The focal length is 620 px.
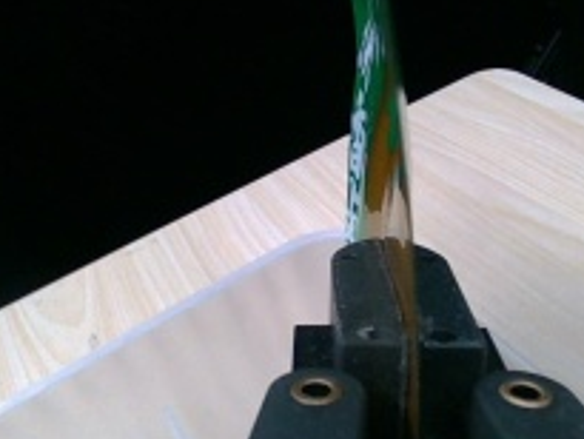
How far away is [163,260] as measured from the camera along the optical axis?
0.389 meters

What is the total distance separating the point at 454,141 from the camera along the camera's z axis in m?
0.413

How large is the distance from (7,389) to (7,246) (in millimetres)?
456

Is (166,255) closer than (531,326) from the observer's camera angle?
No

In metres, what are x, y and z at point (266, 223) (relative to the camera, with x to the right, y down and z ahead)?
(-0.015, 0.003, 0.393)

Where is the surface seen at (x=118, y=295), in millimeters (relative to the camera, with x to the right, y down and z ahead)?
(-103, 46, 374)

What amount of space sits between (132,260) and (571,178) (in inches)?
10.74

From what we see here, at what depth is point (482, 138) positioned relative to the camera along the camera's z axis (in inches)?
16.11

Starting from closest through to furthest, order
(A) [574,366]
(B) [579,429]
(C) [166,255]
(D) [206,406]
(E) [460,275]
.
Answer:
(B) [579,429]
(D) [206,406]
(A) [574,366]
(E) [460,275]
(C) [166,255]

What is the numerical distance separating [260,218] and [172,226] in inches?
2.44

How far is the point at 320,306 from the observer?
243 millimetres

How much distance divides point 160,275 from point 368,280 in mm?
301

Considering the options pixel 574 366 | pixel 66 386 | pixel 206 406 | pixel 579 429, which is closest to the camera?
pixel 579 429

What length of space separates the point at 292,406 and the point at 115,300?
0.323 meters

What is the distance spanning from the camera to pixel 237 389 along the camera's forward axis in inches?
9.42

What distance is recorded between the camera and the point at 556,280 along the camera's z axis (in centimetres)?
30.4

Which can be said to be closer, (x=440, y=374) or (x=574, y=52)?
(x=440, y=374)

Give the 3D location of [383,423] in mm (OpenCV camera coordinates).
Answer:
(12, 26, 78)

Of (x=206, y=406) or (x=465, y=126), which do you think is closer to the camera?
(x=206, y=406)

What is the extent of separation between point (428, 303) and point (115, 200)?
746 mm

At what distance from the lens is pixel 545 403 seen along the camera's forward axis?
0.066 metres

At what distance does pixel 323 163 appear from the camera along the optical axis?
1.404 ft

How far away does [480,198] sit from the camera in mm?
365
